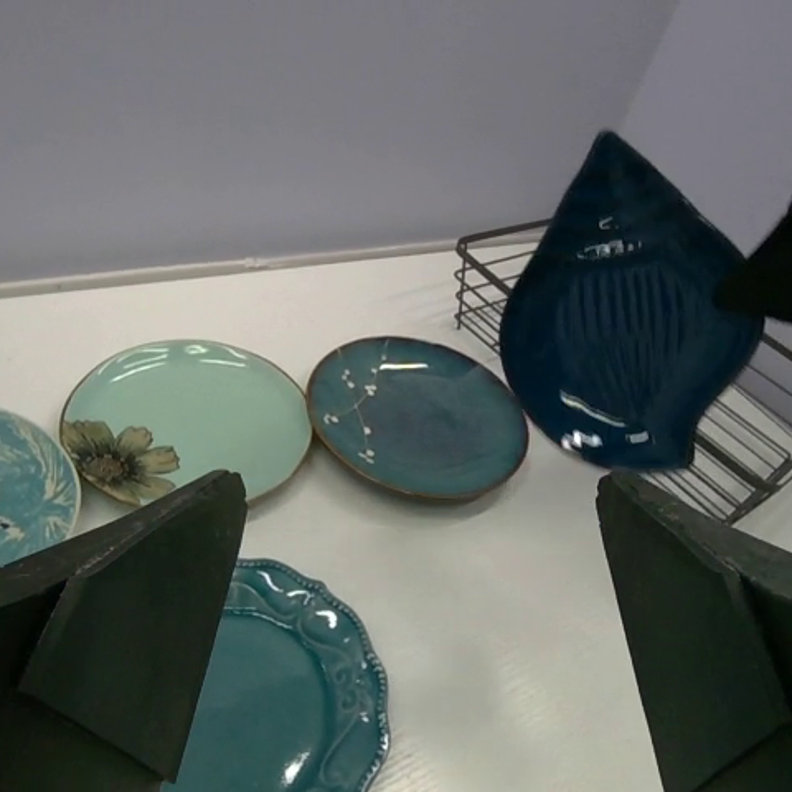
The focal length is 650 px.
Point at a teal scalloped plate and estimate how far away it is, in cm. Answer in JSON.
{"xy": [292, 718], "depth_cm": 40.0}
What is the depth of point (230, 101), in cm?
62.8
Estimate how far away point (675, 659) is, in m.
0.100
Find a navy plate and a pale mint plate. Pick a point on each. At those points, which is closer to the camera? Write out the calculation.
Navy plate: at (617, 347), depth ≈ 41.4 cm
Pale mint plate: at (167, 413), depth ≈ 54.5 cm
Compare the depths: 41.4 < 54.5
Answer: navy plate
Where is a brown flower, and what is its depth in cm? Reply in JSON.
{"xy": [122, 466], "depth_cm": 49.5}
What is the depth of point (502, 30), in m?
0.738
